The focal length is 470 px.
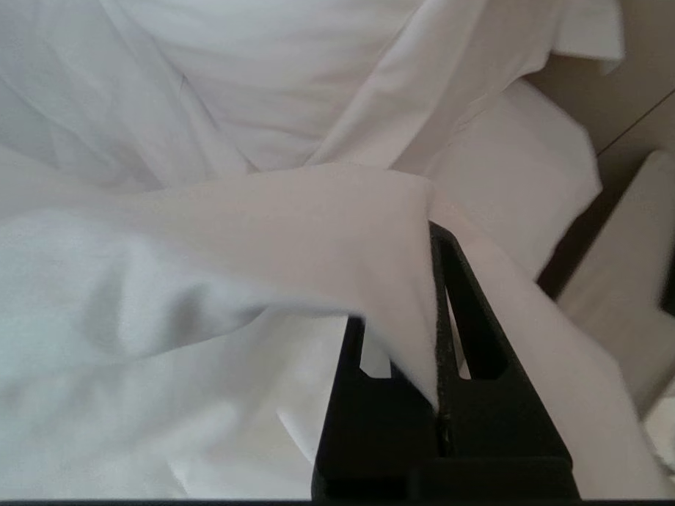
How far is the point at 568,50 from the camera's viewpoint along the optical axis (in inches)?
17.42

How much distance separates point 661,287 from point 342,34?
42.6cm

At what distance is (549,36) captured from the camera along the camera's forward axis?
42.1cm

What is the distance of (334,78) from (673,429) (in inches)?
16.44

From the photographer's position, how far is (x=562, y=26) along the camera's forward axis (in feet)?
1.402

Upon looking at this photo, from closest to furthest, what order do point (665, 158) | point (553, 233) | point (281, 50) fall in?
point (281, 50) < point (553, 233) < point (665, 158)

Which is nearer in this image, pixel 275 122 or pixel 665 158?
pixel 275 122

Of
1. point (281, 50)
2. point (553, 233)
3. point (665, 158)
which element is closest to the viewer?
point (281, 50)

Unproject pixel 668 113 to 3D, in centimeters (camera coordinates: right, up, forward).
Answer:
(36.2, 15.4, 48.4)

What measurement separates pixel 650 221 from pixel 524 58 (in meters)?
0.239

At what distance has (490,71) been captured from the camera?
1.212 feet

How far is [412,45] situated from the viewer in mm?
245

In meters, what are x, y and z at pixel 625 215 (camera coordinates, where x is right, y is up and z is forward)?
(0.313, 0.040, 0.485)

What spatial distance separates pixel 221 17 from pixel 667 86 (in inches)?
18.14

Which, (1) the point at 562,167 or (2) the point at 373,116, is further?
(1) the point at 562,167

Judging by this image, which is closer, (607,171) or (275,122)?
(275,122)

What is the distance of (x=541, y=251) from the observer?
0.393 metres

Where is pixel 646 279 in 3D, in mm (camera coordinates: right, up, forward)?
(320, -28, 460)

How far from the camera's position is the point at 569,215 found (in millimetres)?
412

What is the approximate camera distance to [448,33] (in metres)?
0.250

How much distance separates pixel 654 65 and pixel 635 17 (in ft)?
0.185

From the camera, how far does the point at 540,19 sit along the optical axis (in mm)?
395

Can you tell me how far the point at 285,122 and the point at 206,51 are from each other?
5.7 cm
